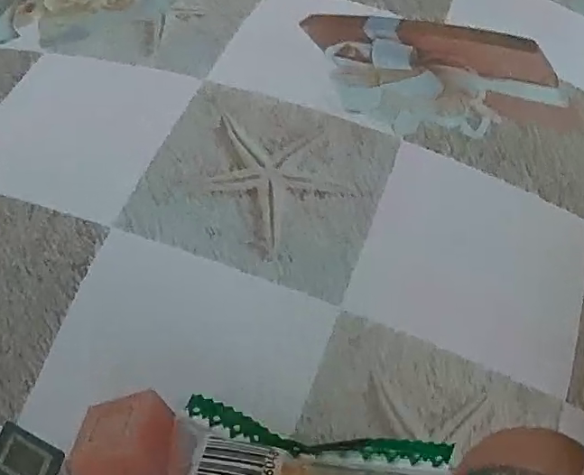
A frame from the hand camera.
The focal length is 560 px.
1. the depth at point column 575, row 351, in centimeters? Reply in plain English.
Seen from the camera, point column 575, row 351 lies at a depth of 13.9 centimeters.
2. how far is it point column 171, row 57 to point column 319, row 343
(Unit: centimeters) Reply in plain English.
Straight-line distance, point column 171, row 57 to point column 319, row 343: 11.4 centimeters.
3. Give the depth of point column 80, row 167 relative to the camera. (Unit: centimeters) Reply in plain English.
The estimated depth of point column 80, row 167 from the camera is 16.1 centimeters.
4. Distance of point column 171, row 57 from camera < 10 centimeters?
no
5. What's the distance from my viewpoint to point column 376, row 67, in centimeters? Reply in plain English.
The z-distance from the camera to point column 376, row 67 is 18.6 centimeters.
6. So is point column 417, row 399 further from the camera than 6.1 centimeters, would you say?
yes
